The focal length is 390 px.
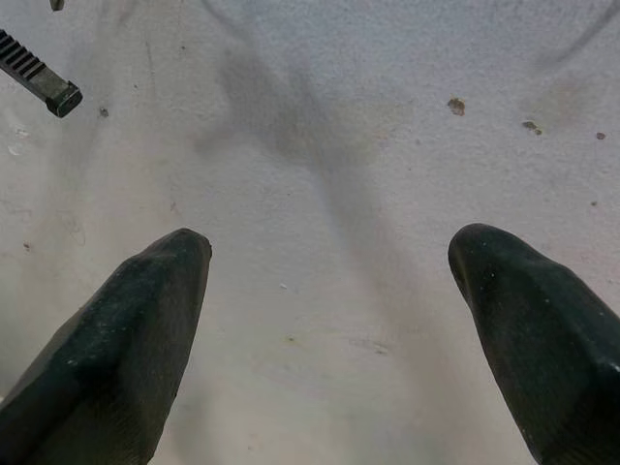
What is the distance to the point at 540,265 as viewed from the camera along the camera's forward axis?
74mm

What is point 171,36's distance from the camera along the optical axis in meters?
0.243

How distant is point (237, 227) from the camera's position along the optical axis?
308 mm

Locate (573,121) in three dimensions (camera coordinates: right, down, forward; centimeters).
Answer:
(12.6, -5.1, 18.6)

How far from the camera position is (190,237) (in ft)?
0.307

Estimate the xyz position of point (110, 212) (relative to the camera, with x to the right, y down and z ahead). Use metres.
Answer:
(-0.183, -0.014, 0.359)

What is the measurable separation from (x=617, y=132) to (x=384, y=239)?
13.5cm

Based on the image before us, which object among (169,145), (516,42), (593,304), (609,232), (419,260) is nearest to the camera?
(593,304)

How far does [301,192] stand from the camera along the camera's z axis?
10.61 inches

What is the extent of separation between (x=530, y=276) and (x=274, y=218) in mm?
229

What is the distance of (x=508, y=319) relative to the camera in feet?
0.248

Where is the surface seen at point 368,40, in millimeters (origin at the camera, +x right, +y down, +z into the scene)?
(31, -98, 203)

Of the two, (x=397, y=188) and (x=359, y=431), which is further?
(x=359, y=431)

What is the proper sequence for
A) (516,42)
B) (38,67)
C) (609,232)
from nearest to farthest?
1. (38,67)
2. (516,42)
3. (609,232)

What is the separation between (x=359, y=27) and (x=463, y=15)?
0.050 meters

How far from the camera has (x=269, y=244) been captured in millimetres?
305

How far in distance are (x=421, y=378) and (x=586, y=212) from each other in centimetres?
17.6

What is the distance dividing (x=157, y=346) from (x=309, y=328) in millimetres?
276

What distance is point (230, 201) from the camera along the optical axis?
298 millimetres

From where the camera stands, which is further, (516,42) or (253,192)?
(253,192)

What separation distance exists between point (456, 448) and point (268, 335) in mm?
189

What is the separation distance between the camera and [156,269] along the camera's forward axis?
0.073 meters

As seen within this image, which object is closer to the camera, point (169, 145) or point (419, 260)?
point (419, 260)
